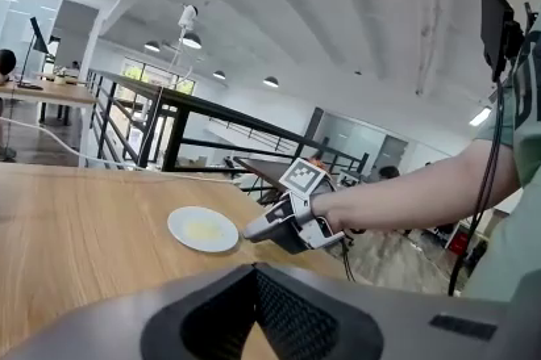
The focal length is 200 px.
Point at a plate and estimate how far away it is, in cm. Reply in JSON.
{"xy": [200, 229], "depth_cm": 40.3}
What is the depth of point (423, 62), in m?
2.871
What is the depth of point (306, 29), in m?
4.156
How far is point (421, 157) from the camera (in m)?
4.387
